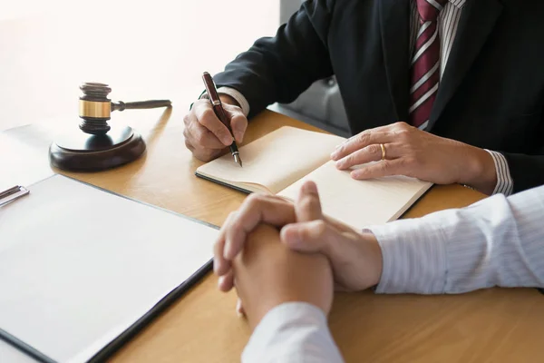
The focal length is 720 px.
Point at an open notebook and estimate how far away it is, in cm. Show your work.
Pixel: (314, 164)
Edges: (198, 168), (415, 201)
Apparent span = √((415 - 198)² + (201 - 168)²) = 219 px
Physical span ≈ 25.4 cm
Depth = focal length · physical span / apparent span = 720 · 25.4 / 219 = 83.5 cm
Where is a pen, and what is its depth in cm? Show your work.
Pixel: (220, 112)
Edges: (204, 72), (241, 165)
Apparent span = √((241 - 204)² + (165 - 72)²) = 100 px
Physical span ≈ 13.0 cm
Depth = focal length · physical span / apparent span = 720 · 13.0 / 100 = 93.6 cm
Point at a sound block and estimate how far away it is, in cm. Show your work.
Pixel: (96, 150)
Edges: (49, 155), (144, 143)
Apparent span = √((144 - 49)² + (155 - 143)²) = 96 px
Physical span ≈ 11.7 cm
Depth = focal length · physical span / apparent span = 720 · 11.7 / 96 = 87.8 cm
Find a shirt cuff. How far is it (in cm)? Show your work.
Pixel: (412, 257)
Edges: (399, 220), (424, 293)
Apparent span = √((424 - 399)² + (293 - 220)²) = 77 px
Physical span ≈ 7.4 cm
Depth = focal length · physical span / apparent span = 720 · 7.4 / 77 = 69.2 cm
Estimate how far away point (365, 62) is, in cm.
109.4
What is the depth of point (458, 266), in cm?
68.3
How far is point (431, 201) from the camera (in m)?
0.801
